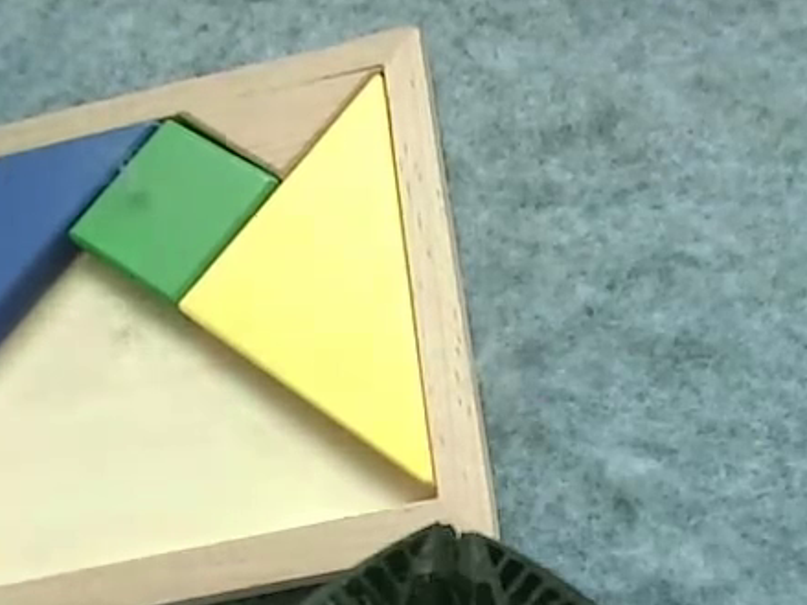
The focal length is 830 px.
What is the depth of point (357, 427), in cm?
15.7
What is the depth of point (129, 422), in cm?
17.2
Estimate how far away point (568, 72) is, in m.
0.188
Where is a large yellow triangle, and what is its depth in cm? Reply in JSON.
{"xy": [329, 302], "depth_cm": 16.7}
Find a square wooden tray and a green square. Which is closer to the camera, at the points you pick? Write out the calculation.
Square wooden tray: pixel (464, 412), depth: about 15.5 cm
Green square: pixel (171, 205), depth: about 18.0 cm
Comparison: 15.5 < 18.0
Answer: square wooden tray
